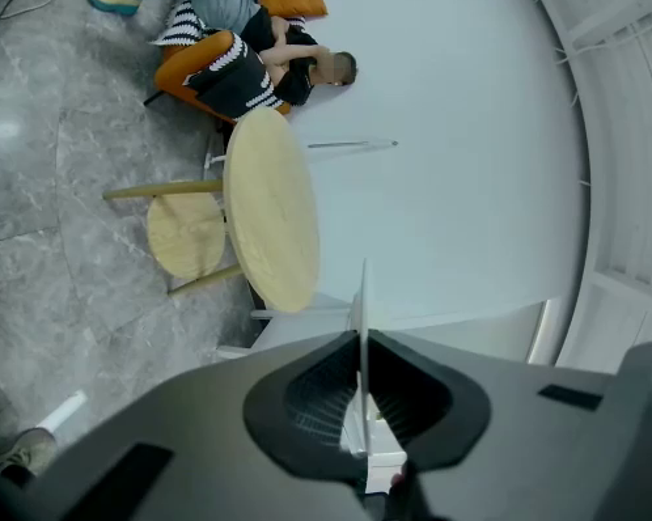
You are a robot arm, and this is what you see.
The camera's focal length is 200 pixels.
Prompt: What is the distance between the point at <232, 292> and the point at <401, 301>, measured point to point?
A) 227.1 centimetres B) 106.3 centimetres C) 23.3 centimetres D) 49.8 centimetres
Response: B

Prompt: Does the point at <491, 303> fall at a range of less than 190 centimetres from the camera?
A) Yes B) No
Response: A

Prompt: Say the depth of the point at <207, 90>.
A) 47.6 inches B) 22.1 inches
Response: B

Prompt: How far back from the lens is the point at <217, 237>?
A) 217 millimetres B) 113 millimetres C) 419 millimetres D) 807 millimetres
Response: D

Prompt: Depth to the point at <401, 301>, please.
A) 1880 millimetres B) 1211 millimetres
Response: B

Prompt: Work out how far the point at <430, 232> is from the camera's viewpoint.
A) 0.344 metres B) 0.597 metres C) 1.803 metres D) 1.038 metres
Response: D

